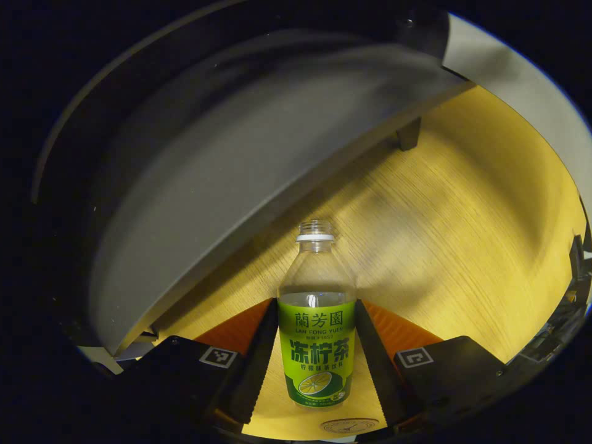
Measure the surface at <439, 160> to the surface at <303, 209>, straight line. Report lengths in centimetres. 17.2 centimeters
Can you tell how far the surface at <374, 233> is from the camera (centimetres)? 18.0 centimeters
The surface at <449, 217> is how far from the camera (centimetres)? 16.0 centimeters
